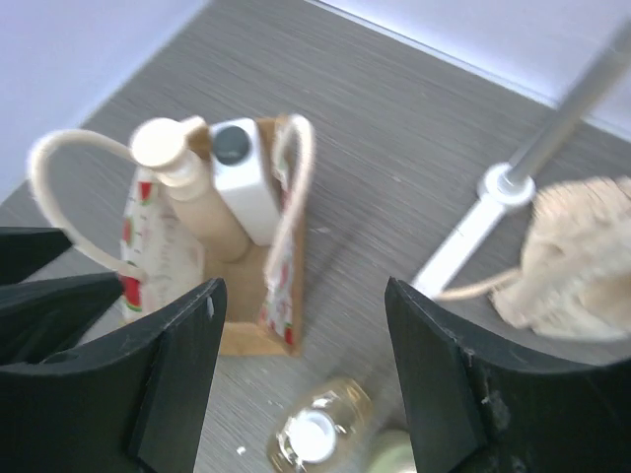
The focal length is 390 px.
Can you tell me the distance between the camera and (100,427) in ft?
0.211

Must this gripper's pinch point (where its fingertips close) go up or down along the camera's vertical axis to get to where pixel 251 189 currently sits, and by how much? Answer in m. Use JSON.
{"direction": "up", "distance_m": 0.066}

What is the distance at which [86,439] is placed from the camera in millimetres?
63

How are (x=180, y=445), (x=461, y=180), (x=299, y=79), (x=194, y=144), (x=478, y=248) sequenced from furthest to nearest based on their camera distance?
(x=299, y=79) → (x=461, y=180) → (x=478, y=248) → (x=194, y=144) → (x=180, y=445)

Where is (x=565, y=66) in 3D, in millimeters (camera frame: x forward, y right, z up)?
(495, 330, 225)

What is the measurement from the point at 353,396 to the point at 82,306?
0.213m

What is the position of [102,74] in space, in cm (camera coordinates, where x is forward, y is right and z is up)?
(65.0, -35.3, 28.2)

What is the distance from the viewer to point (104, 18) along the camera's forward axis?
615mm

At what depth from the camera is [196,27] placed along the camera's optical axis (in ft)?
2.188

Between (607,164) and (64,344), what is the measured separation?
1.965 feet

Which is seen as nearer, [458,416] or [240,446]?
[458,416]

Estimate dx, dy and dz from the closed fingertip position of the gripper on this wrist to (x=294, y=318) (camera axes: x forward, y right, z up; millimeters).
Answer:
(310, -17, -74)

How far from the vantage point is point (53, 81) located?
1.984 feet

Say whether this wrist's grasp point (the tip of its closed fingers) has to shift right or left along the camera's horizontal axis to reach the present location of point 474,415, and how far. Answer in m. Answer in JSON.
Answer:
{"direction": "right", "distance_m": 0.032}

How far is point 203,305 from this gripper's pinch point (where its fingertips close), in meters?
0.042

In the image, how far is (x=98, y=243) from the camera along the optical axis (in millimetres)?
533

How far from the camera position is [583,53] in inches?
18.48

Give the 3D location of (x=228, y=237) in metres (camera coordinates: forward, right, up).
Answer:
(0.441, -0.093, 0.003)

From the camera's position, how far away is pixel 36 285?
166 millimetres

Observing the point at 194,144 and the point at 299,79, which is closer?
the point at 194,144

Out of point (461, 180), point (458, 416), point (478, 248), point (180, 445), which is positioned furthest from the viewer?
point (461, 180)

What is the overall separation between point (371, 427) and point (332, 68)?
502mm

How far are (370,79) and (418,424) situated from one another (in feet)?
1.836

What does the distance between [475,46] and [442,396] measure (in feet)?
1.966

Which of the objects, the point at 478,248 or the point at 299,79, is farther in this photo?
the point at 299,79

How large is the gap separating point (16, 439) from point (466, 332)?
0.086 meters

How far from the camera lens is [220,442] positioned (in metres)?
0.424
